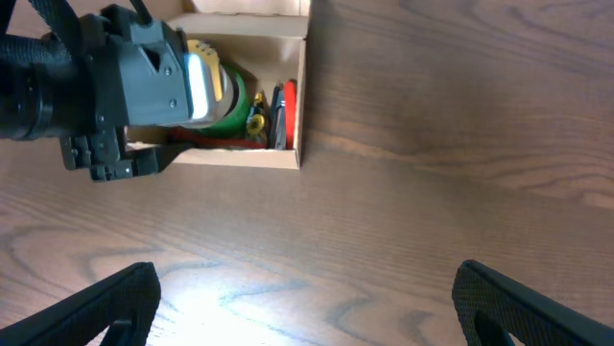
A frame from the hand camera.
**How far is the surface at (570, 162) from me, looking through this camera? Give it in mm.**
Estimated at 424 millimeters.

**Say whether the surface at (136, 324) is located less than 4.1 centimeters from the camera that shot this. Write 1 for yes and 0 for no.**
0

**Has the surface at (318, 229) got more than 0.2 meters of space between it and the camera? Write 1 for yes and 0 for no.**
1

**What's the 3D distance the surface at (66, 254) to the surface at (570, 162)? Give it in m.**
~0.691 meters

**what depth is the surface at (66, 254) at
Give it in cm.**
I'd estimate 40.7 centimeters.

